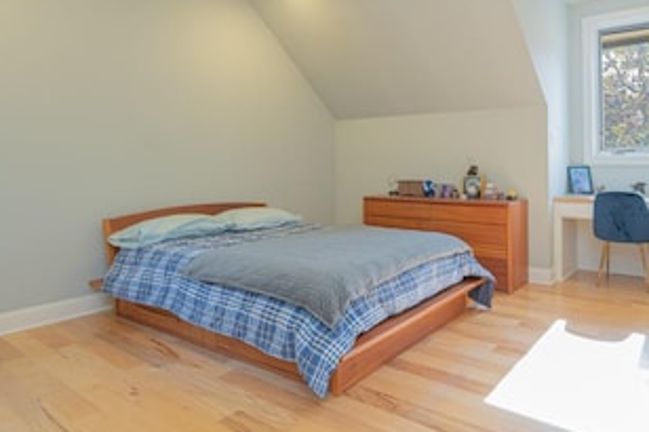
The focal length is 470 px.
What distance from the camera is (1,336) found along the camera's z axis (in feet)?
11.3

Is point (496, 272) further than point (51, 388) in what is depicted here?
Yes

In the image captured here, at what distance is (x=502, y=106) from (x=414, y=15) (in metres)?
1.21

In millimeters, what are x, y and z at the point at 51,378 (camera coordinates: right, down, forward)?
(-1377, 798, 2811)

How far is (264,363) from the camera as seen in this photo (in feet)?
9.11

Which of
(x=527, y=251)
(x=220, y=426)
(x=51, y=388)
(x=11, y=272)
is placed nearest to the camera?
(x=220, y=426)

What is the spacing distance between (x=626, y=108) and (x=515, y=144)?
114 centimetres

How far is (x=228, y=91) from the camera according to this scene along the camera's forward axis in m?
4.50

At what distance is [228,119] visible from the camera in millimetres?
4543

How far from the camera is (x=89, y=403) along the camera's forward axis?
8.27ft

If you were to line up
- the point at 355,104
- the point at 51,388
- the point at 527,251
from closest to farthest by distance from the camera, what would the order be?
the point at 51,388, the point at 527,251, the point at 355,104

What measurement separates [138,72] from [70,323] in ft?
6.26

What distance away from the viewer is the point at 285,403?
2409 millimetres

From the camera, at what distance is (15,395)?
2645 millimetres

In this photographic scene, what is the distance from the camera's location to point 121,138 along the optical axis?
3.87 m

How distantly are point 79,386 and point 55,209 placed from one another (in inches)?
57.4

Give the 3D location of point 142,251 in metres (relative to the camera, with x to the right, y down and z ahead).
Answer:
(-1.22, 0.20, 3.54)

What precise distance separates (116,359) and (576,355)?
2.63 metres

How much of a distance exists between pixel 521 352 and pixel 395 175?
2.67 metres

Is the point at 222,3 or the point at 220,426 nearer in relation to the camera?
the point at 220,426

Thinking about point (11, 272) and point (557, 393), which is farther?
point (11, 272)

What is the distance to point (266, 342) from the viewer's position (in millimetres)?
2608

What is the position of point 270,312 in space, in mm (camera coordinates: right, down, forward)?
(-247, 474, 2629)
